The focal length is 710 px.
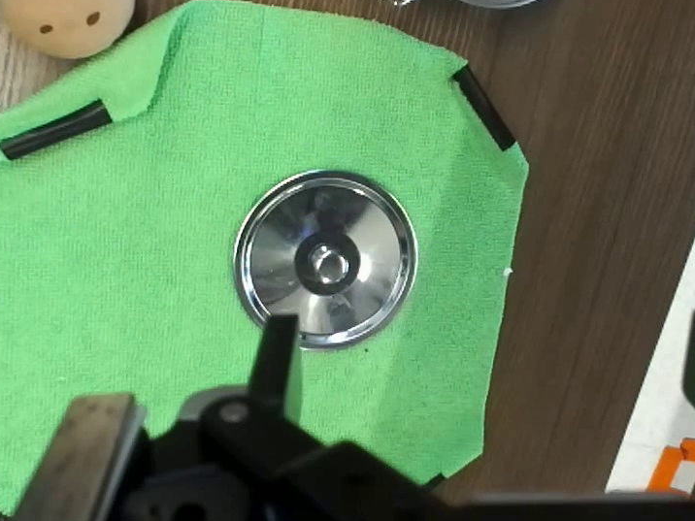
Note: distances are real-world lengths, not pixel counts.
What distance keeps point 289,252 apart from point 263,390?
24.6cm

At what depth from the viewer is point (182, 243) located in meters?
0.359

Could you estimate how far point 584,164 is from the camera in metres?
0.387

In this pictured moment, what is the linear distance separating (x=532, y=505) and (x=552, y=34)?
0.321 metres

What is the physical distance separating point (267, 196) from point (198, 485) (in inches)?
10.06

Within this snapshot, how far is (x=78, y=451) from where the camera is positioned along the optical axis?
0.340 ft

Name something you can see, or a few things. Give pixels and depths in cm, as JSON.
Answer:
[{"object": "cloth", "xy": [84, 269], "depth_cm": 35.3}]

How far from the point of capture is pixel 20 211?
341 mm

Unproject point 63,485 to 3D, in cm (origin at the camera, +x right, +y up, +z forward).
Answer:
(-3.8, -3.0, 9.7)

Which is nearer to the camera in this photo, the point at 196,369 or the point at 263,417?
the point at 263,417

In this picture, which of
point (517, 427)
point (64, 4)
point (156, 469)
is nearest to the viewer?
point (156, 469)

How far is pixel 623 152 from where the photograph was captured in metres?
0.389

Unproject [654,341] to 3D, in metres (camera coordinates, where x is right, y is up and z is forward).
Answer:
(0.186, -0.049, 0.424)

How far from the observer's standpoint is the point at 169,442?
116 millimetres

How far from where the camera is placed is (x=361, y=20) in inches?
13.73

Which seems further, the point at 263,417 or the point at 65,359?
the point at 65,359

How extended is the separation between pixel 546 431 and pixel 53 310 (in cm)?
28.4

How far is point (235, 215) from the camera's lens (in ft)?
1.181
